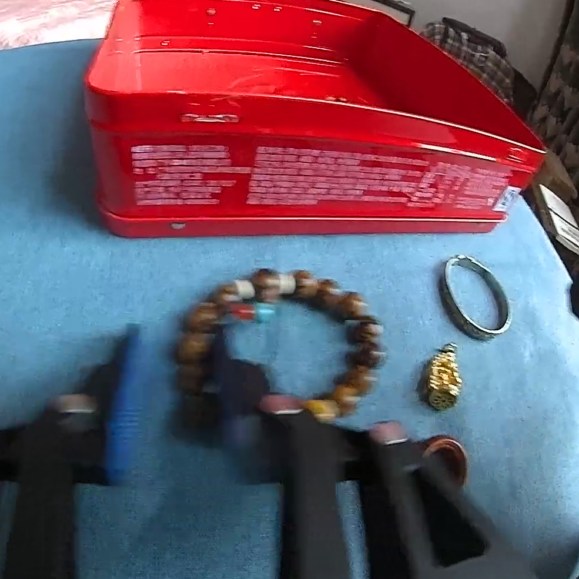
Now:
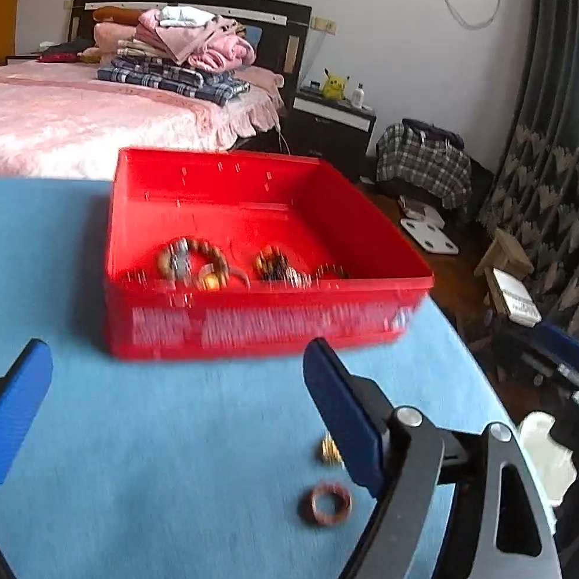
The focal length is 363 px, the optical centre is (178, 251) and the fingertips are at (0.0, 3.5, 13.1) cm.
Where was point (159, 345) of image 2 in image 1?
[180, 205]
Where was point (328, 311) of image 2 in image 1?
[432, 170]
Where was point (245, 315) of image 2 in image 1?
[319, 160]
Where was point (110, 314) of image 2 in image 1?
[101, 160]
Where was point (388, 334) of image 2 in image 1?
[488, 220]
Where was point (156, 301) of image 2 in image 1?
[175, 124]
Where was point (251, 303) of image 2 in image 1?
[332, 133]
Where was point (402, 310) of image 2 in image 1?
[508, 190]
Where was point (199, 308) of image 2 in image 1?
[247, 141]
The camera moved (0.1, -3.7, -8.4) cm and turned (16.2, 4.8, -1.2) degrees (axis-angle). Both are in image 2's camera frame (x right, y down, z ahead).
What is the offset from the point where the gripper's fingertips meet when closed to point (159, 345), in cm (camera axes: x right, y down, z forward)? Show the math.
Same point in image 1: (180, 205)
Lens distortion: small
With the camera's turn undone = (180, 205) rotated by (-16.2, -4.8, 1.2) degrees = (149, 308)
Parallax in y = 308 - 345 = -37 px
Pixels from centre = 308 - 251 = 57 px
Depth = (focal length · move down - pixels from centre · move ahead) / parallax = (363 · (-3.7) - 57 · (-8.4)) / (-37) = (-1343.1 - (-478.8)) / (-37) = -864.3 / (-37) = 23.4 cm
Right of the camera ≈ -1.2 cm
Down from the camera ≈ 6.2 cm
From the fingertips = (right, down, depth) - fingertips = (-1.2, 6.2, 23.4) - (0.0, 3.5, 13.1) = (-1.2, 2.7, 10.3) cm
Is that point where the fingertips would close? no
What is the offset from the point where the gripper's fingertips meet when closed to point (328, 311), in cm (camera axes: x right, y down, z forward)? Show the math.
Same point in image 1: (432, 170)
Lens distortion: too large to triangulate
Depth by eye ≈ 22.5 cm
Right of the camera ≈ 10.1 cm
Down from the camera ≈ 4.1 cm
From the fingertips = (right, down, depth) - fingertips = (10.1, 4.1, 22.5) - (0.0, 3.5, 13.1) = (10.1, 0.6, 9.4) cm
Is that point where the fingertips would close? no
